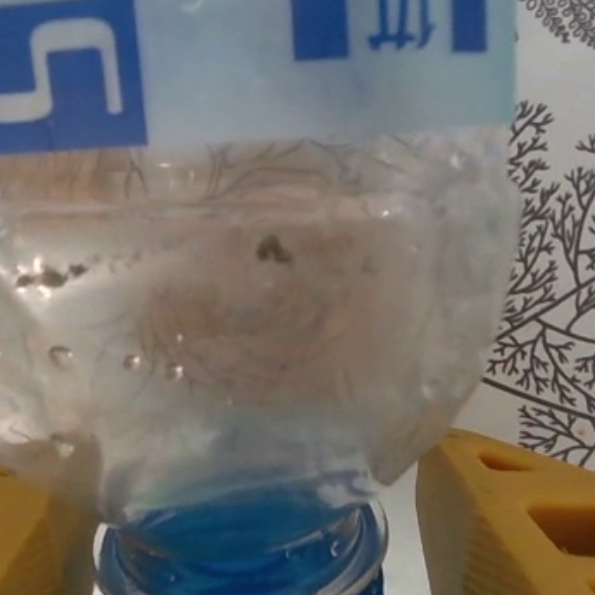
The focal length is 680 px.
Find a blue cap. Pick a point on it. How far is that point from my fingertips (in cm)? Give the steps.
Where the fingertips would meet: at (261, 465), depth ≈ 9.4 cm
Blue cap: at (238, 585), depth ≈ 7.7 cm
Ahead = object depth − fingertip depth = 7.7 − 9.4 = -1.7 cm
Right of the fingertips ≈ -0.3 cm
Down from the fingertips ≈ 0.8 cm
Distance = √(ahead² + right² + down²) = √((-1.7)² + (-0.3)² + 0.8²) = 1.9 cm
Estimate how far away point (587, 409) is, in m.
0.101
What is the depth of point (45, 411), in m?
0.064
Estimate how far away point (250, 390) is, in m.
0.065
